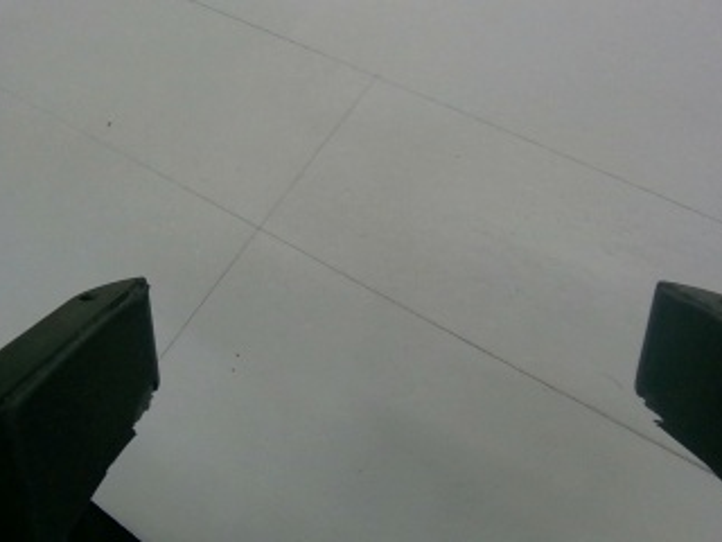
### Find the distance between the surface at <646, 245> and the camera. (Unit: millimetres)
Estimated at 191 mm.

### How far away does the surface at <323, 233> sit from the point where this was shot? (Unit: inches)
Roughly 7.7 in from the viewpoint.

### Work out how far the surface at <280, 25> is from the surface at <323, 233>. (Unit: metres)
Roughly 0.119 m.

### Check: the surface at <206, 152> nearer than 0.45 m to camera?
yes

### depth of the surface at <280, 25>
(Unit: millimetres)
Around 241 mm.

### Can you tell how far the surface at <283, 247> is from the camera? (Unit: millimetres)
Depth: 192 mm.

